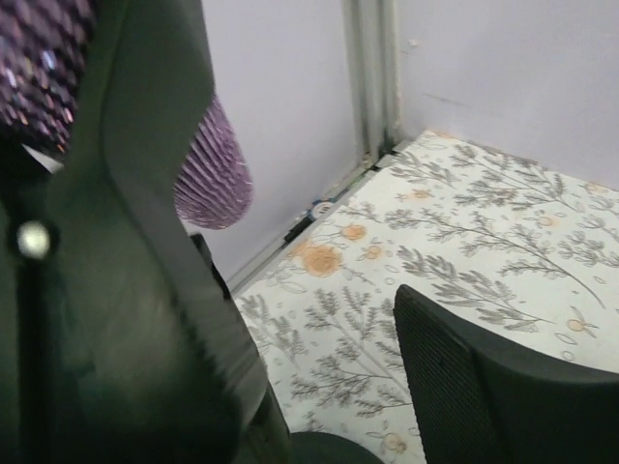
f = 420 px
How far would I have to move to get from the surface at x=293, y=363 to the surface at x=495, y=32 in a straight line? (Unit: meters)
Approximately 0.283 meters.
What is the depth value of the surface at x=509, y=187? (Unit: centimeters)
Approximately 35.1 centimeters.
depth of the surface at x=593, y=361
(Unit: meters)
Approximately 0.245 meters.
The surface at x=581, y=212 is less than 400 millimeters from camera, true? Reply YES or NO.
YES.
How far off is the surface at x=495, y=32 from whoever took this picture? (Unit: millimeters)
Approximately 315 millimeters.
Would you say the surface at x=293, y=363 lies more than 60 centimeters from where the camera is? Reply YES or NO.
NO.
